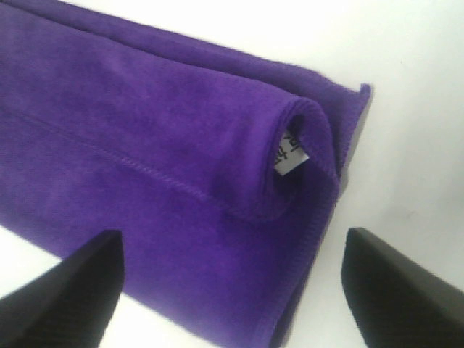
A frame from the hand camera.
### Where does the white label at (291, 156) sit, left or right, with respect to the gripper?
Confirmed: right.

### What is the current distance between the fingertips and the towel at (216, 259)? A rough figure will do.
Estimated at 6 cm.

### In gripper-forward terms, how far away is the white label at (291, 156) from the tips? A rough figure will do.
Something like 4 cm.

